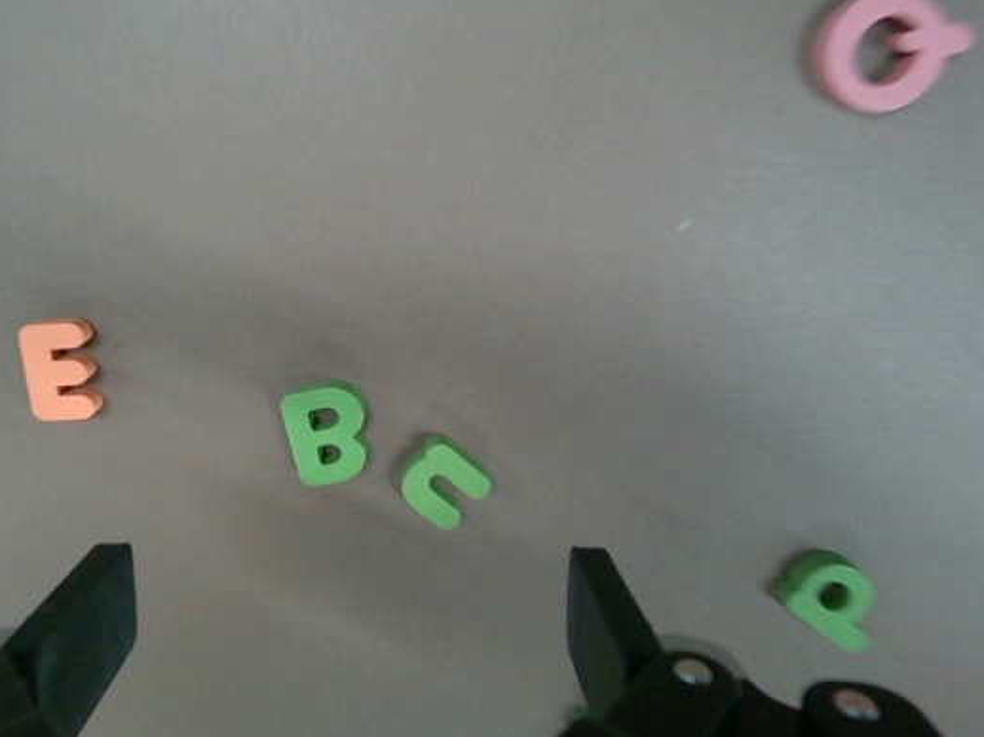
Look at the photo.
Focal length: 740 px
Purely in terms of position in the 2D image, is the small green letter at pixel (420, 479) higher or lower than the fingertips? higher
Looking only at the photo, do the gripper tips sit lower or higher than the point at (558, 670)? higher
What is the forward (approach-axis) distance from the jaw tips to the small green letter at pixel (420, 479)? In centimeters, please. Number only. 7.2
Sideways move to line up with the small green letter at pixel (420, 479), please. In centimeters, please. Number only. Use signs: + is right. 1.8
